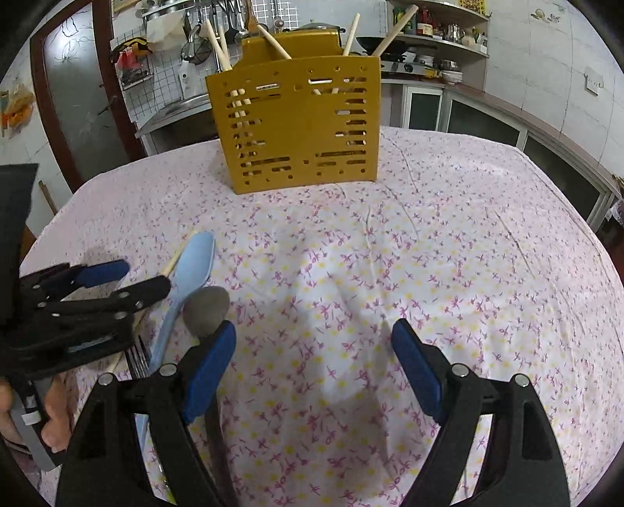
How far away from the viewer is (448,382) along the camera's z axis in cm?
6.6

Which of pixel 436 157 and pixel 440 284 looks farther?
pixel 436 157

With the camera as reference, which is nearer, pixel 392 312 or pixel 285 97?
pixel 392 312

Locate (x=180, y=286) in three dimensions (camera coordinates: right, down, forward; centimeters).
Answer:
(-10.0, 2.3, 16.1)

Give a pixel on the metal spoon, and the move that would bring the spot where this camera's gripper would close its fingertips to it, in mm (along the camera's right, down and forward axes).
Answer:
(207,308), offset (-73, -1, 20)

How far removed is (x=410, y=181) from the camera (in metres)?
0.23

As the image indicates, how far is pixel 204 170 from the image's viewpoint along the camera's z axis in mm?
289

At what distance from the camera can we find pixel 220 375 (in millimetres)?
86

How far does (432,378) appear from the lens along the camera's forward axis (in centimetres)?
6.8

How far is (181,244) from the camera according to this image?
193 millimetres

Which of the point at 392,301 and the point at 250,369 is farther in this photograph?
the point at 392,301

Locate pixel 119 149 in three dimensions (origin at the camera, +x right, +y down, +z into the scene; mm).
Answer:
(-1199, -661, 1017)

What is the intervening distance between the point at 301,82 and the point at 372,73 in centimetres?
6.2

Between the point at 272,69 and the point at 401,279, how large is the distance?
0.634ft

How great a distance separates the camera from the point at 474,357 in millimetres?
110

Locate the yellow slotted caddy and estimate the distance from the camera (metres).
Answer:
(300, 129), 0.196 metres

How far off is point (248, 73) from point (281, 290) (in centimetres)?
17.8

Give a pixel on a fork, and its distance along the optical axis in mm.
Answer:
(139, 361), 121 mm

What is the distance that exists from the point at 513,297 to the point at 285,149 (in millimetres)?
233

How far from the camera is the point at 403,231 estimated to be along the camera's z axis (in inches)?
7.25
